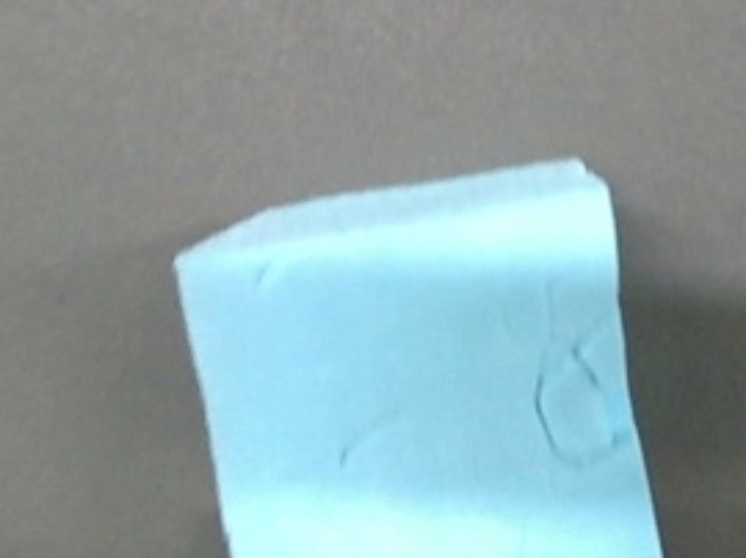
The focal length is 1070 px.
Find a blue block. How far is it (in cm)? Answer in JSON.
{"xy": [407, 349], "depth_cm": 14.0}
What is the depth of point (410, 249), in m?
0.139
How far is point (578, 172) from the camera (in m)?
0.193
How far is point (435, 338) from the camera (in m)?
0.140
